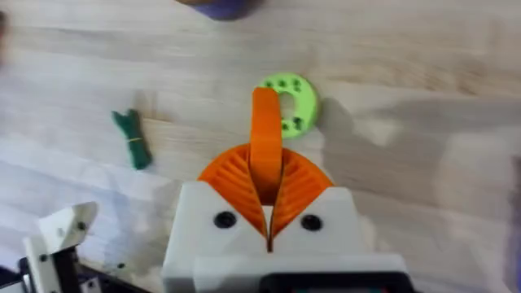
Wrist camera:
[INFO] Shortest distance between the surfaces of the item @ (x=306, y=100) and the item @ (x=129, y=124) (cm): 21.7
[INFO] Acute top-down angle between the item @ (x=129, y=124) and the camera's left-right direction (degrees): 64
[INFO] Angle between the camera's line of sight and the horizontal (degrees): 71
